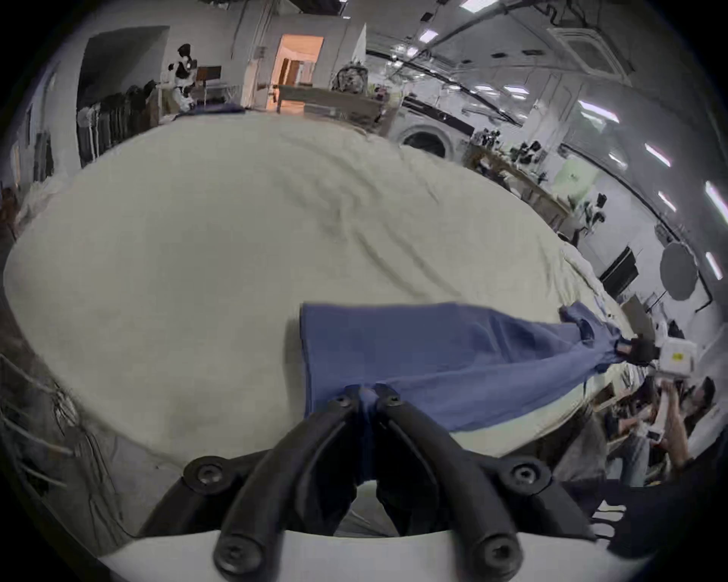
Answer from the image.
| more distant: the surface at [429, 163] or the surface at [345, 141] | surface at [429, 163] |
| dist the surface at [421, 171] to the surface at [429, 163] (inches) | 7.9 |
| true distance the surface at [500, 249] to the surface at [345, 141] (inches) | 20.8 |
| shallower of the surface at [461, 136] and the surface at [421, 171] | surface at [421, 171] |
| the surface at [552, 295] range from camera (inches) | 14.4 |
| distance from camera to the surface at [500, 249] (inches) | 15.3 |
